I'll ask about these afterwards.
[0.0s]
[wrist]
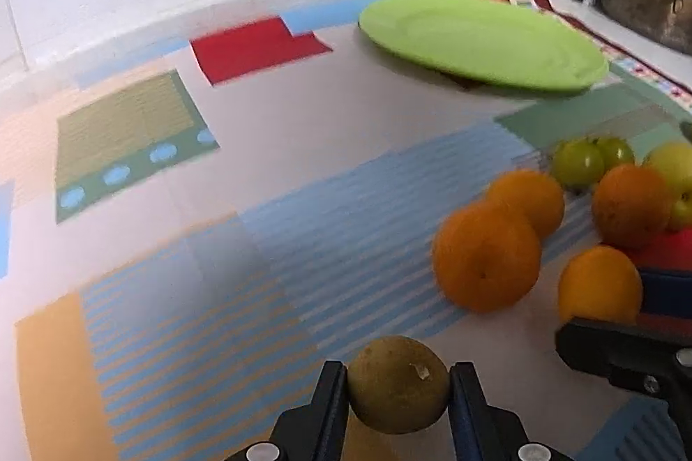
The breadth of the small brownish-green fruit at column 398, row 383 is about 0.027 m.
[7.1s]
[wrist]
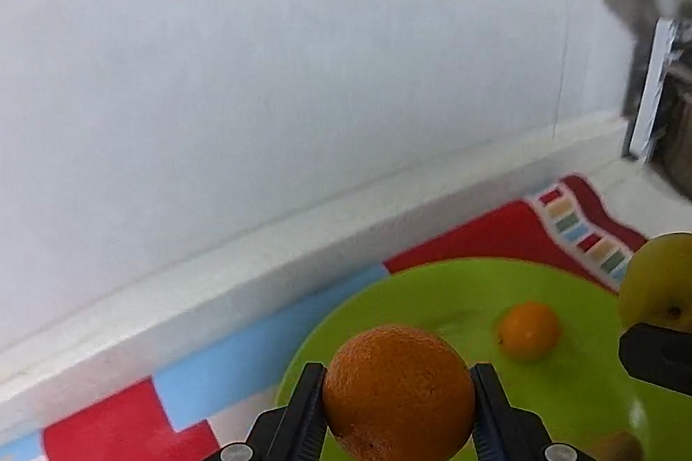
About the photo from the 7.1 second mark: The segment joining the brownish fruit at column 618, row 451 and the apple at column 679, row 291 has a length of 0.080 m.
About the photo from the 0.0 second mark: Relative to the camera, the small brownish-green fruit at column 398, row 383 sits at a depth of 0.104 m.
